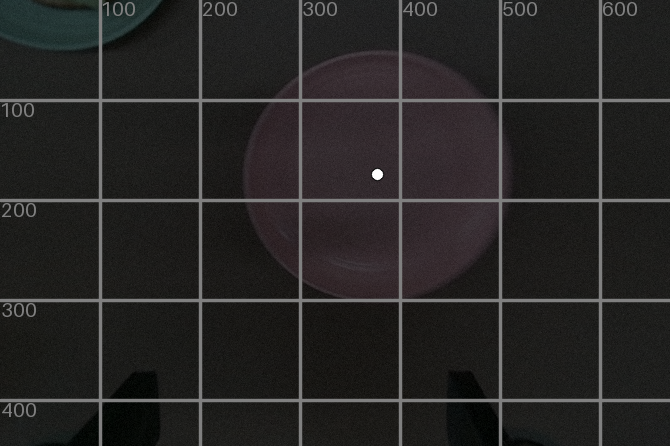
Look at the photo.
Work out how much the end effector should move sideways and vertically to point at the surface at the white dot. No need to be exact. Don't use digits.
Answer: four centimetres right; six centimetres up
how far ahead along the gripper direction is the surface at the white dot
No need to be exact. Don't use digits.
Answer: twenty-three centimetres
